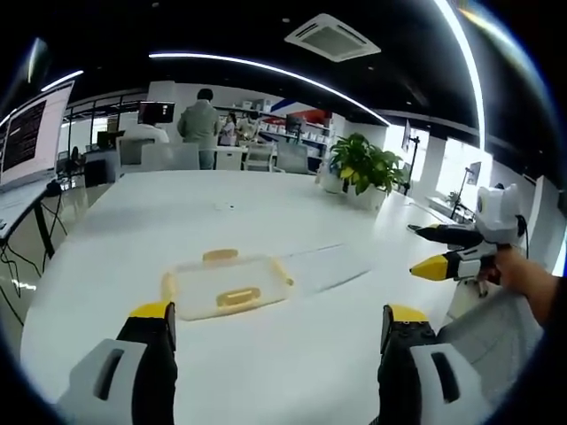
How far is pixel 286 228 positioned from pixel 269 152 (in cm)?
288.6

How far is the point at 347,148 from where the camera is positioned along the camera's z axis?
73.3 cm

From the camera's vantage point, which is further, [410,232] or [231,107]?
[231,107]

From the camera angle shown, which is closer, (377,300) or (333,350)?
(333,350)

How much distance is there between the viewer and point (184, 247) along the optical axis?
1.089ft

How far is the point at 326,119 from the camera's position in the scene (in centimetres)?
634.9

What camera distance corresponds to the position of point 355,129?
21.735 ft

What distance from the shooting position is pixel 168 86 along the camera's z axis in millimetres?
3687

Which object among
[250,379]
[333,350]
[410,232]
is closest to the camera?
[250,379]

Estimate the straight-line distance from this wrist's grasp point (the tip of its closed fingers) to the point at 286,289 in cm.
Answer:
17.2

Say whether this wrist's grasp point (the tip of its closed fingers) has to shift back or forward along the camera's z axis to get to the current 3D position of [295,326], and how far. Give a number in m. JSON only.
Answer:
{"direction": "forward", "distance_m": 0.096}

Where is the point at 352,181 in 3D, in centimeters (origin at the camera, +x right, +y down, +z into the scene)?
(30.2, -15.8, 74.2)

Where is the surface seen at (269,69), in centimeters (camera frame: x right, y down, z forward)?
(-29.7, -415.3, 396.9)

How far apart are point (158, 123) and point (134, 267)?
130.56 inches

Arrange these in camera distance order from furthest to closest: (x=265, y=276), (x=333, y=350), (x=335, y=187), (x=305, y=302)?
(x=335, y=187), (x=265, y=276), (x=305, y=302), (x=333, y=350)

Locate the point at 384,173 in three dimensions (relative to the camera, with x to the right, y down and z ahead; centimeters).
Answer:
(44.2, -19.6, 69.0)

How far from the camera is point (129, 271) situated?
0.231 m

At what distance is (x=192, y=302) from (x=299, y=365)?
163mm

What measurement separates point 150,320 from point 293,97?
7.114 meters

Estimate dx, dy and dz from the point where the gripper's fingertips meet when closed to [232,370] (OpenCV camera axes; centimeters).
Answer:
(-4.9, 11.1, 2.2)

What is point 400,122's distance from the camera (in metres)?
4.894

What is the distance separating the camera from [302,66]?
11.671 ft

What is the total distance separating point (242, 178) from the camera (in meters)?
0.950

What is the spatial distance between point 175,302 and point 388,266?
1.455ft

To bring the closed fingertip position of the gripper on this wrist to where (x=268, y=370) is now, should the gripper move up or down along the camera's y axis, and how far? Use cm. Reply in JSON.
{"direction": "down", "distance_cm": 11.4}

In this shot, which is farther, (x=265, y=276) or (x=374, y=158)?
(x=374, y=158)

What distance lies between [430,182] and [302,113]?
16.375 feet
